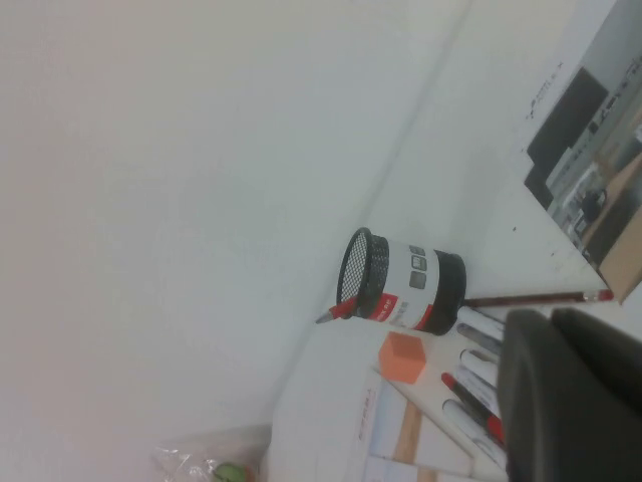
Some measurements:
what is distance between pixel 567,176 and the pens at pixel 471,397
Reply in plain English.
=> Around 19.2 cm.
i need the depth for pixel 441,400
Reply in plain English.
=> 57.5 cm or so.
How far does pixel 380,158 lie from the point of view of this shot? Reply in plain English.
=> The depth is 93.1 cm.
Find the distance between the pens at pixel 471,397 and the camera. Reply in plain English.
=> I'd say 50.3 cm.
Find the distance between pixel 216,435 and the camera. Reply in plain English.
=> Around 131.7 cm.
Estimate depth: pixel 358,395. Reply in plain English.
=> Close to 81.5 cm.
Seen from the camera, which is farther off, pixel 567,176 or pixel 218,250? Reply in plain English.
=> It would be pixel 218,250.
